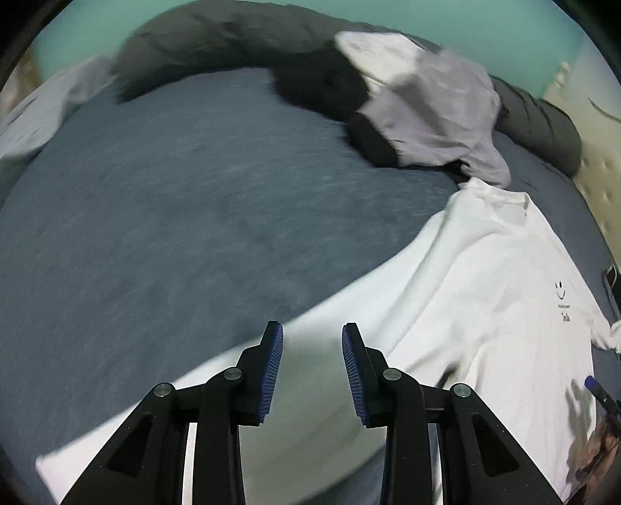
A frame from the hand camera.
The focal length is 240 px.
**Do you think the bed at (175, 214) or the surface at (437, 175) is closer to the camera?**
The bed at (175, 214).

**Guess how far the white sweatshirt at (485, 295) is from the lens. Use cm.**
20.2 cm.

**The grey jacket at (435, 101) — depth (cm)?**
27.3 cm.

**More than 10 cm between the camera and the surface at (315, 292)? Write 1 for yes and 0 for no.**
1

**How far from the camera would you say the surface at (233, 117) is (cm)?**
30.4 cm.

